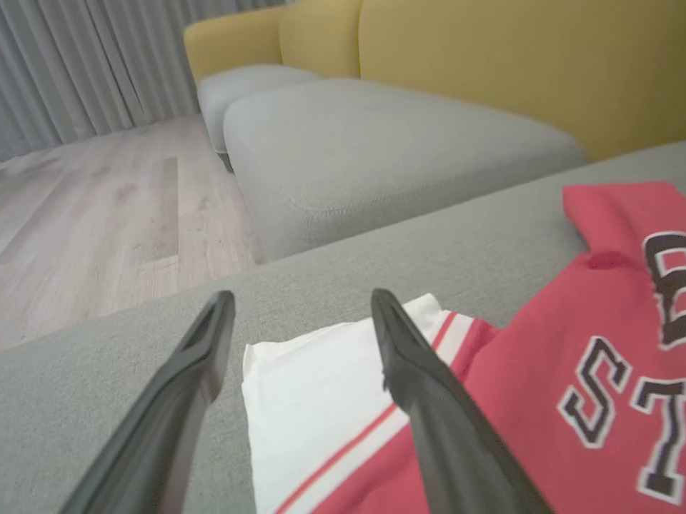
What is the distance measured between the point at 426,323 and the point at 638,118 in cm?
67.6

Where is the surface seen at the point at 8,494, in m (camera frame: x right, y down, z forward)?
(-0.194, 0.139, 0.167)

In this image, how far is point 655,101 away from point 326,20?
139.6 cm

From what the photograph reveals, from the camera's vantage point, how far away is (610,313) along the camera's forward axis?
0.214 metres

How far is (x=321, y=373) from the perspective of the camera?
0.671 feet

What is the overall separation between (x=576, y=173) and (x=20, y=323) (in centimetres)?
127.8

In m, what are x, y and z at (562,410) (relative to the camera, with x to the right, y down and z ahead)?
(0.097, 0.069, 0.162)

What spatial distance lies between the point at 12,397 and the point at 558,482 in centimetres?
35.1

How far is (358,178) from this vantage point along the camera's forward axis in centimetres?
55.9

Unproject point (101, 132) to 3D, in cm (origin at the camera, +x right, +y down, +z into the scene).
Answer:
(-213.4, -111.4, 287.1)

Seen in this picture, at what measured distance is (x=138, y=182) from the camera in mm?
1703

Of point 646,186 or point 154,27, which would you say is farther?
point 154,27

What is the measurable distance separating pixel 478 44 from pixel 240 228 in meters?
0.853

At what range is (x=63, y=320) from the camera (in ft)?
2.776

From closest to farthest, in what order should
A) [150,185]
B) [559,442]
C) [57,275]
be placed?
[559,442] < [57,275] < [150,185]

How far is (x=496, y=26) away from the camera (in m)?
0.818

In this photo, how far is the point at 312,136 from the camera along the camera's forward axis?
0.723 m

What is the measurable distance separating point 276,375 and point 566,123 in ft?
2.536

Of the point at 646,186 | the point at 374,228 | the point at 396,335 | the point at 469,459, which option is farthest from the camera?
the point at 374,228

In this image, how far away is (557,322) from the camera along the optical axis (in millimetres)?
202

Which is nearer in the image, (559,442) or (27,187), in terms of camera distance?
(559,442)

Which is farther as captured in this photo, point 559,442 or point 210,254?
point 210,254

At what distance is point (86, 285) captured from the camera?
976 mm
